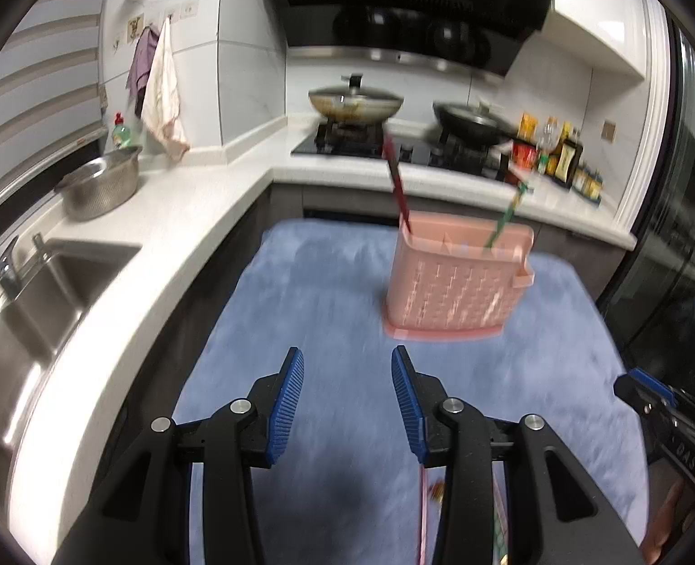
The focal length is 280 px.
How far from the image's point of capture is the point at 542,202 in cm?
66.5

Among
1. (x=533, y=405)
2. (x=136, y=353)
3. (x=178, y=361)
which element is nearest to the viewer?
(x=136, y=353)

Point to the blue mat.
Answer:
[318, 313]

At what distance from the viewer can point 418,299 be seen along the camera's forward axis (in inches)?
12.41

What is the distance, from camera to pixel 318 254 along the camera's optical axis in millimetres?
477

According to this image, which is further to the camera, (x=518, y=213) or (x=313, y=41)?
(x=313, y=41)

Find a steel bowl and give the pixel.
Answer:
(101, 185)

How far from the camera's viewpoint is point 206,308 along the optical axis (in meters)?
0.452

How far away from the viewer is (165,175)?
0.619 m

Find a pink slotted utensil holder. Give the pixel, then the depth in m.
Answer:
[454, 276], 0.286 m

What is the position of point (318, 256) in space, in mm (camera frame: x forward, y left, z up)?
(472, 49, 45)

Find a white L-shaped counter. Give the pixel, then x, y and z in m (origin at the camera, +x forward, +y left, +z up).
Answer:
(164, 212), at (0.459, 0.368, 0.140)

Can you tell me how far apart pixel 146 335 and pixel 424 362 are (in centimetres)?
35.1

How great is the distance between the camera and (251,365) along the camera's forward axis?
31.3cm

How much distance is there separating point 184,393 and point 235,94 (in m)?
0.749

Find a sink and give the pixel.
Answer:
[37,294]

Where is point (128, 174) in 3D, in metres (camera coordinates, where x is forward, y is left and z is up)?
(0.476, 0.524, 0.257)

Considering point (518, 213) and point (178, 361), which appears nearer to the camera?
point (178, 361)

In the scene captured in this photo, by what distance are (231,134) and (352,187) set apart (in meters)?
0.382

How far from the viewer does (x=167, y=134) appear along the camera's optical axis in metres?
0.533

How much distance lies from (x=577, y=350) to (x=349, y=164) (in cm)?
66.2

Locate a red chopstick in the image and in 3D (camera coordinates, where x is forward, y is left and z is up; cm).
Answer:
(395,180), at (26.5, -4.8, 10.2)

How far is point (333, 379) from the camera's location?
30.9 cm
